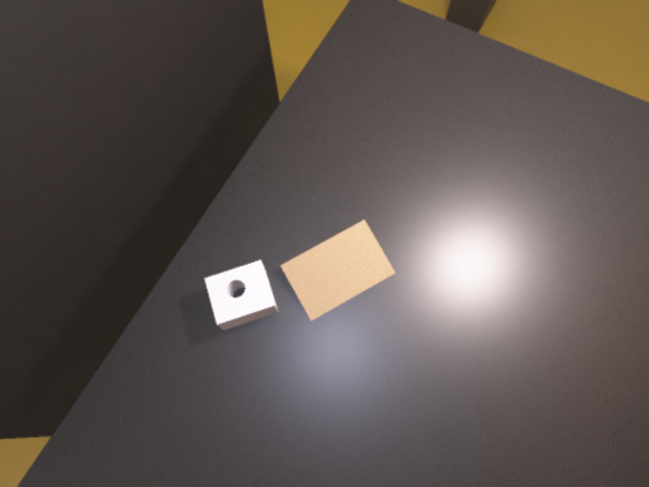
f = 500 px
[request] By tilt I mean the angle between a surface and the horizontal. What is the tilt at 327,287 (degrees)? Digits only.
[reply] 11
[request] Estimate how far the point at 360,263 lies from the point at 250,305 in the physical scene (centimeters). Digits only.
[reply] 19
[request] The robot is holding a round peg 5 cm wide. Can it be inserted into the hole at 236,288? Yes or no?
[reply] No
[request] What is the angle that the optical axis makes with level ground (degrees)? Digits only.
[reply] 70
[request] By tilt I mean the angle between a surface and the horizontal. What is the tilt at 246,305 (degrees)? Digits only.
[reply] 0
